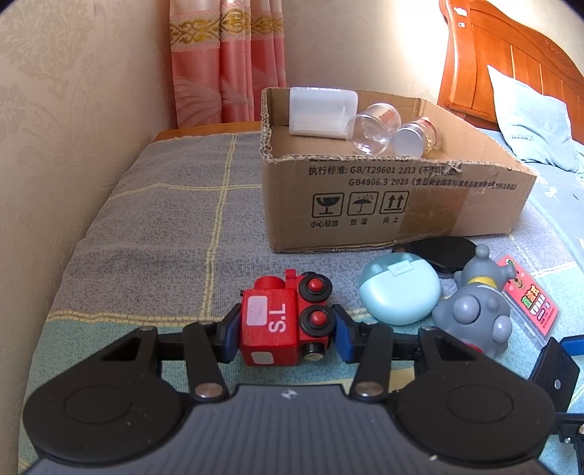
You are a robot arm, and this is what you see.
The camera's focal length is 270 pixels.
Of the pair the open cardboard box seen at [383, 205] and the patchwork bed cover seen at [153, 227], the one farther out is the patchwork bed cover.
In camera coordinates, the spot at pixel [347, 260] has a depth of 7.7 inches.
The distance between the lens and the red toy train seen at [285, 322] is 5.0 inches.
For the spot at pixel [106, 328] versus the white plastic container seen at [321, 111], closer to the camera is the spot at pixel [106, 328].
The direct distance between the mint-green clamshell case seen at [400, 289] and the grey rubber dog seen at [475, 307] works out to 1.9 inches.
